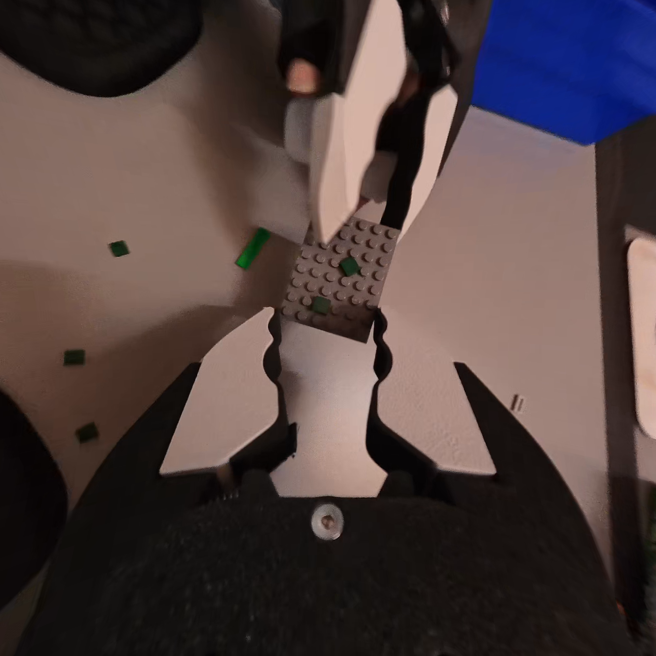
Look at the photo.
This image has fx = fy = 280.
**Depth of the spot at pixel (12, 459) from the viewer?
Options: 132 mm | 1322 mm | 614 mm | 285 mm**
132 mm

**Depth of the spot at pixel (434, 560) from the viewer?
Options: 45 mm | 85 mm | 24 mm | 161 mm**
45 mm

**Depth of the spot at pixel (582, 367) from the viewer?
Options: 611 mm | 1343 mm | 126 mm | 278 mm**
278 mm

